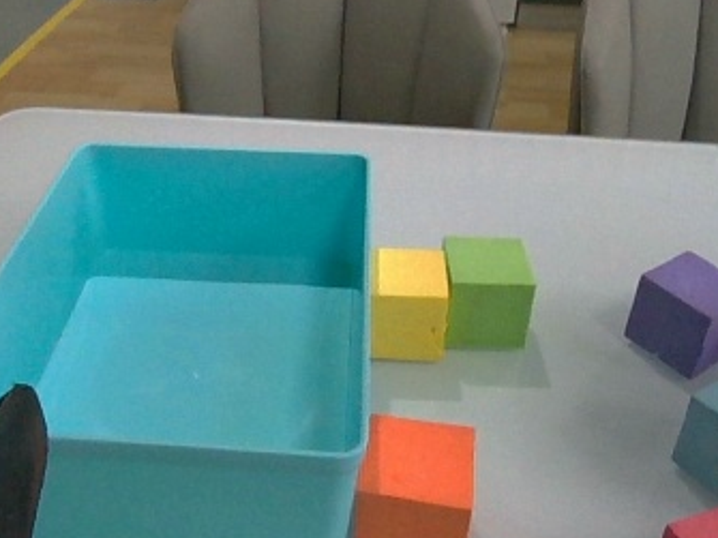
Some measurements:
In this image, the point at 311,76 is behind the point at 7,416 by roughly 108.6 cm.
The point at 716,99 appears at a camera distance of 115.2 cm.
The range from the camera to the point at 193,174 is 67.8 cm.
